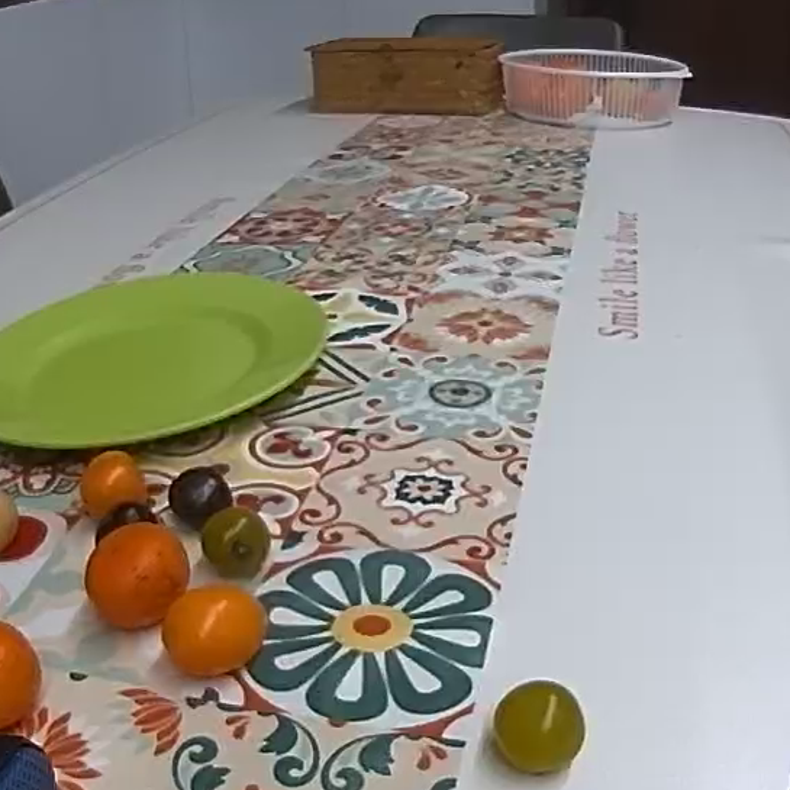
Turning the image 90 degrees clockwise, in which half would the green plate seen at [165, 355] land, bottom or top?
A: bottom B: top

B

Calling sorted(objects, key=lambda o: o.y) on pixel coordinates with y pointing down, which is first, the green fruit seen at [537, 721] or the orange seen at [134, 577]?
A: the orange B: the green fruit

A

If a cloth were dragged sideways across the view toward the left, which would be the final one it met, the green fruit seen at [537, 721] or the orange seen at [134, 577]?
A: the green fruit B: the orange

B

